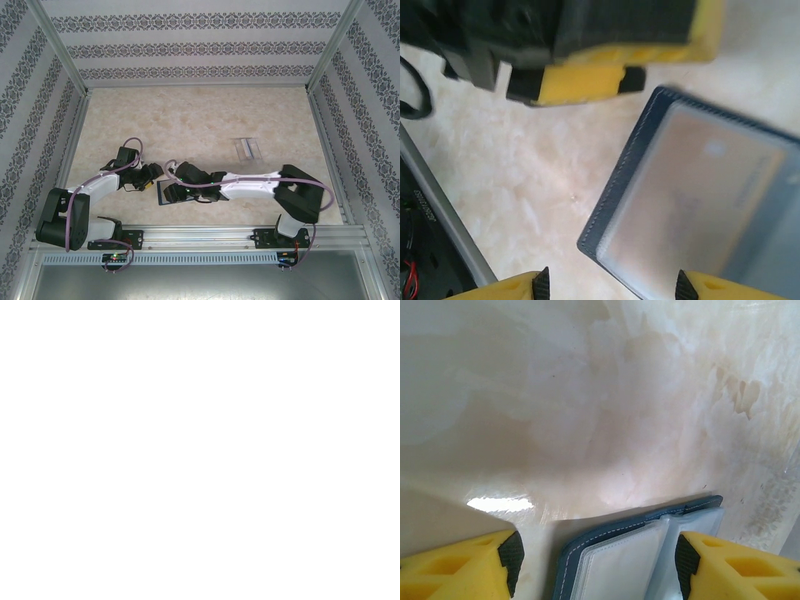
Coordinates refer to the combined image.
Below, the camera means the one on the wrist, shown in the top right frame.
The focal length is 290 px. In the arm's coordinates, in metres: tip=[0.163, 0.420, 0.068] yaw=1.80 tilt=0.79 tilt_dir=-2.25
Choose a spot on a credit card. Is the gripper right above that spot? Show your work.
Credit card: at (701, 181)
Going straight down, the gripper lands at: (674, 262)
Gap right in the image ≈ 0.015 m
Gap up in the image ≈ 0.040 m
Image right, in the arm's axes = (cos(yaw), sin(yaw)) = (cos(1.80), sin(1.80)) = (-0.227, 0.974)
Image up, in the arm's axes = (-sin(yaw), cos(yaw)) = (-0.974, -0.227)
Move = gap right · image right + gap up · image up = 0.015 · (-0.227, 0.974) + 0.040 · (-0.974, -0.227) = (-0.042, 0.006) m
New position = tip + move = (0.163, 0.420) + (-0.042, 0.006) = (0.121, 0.426) m
Length of the move = √((-0.042)² + 0.006²) = 0.042 m
Lined up (within 0.02 m)? 0.042 ≥ 0.02, so no
